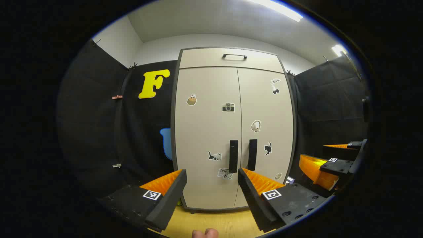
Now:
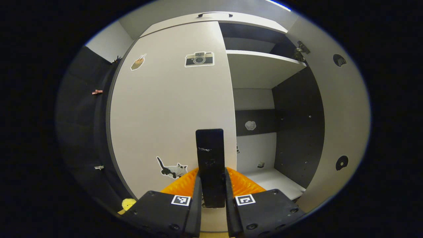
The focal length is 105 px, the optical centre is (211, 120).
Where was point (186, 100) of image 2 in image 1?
[222, 127]
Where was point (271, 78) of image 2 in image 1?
hidden
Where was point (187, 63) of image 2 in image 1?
[223, 109]
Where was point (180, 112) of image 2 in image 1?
[220, 132]
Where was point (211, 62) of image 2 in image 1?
[233, 110]
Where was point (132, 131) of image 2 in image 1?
[194, 139]
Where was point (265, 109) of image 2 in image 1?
hidden
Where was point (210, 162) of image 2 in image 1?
[232, 150]
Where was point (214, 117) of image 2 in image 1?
[233, 135]
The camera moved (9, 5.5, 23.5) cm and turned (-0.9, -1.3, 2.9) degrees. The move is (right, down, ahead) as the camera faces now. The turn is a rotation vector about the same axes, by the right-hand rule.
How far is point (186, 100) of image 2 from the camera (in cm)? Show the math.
Match in image 1: (222, 127)
Lens distortion: too large to triangulate
Depth ≈ 15.0 cm
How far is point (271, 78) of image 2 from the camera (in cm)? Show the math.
Match in image 1: hidden, so can't triangulate
Depth ≈ 31.4 cm
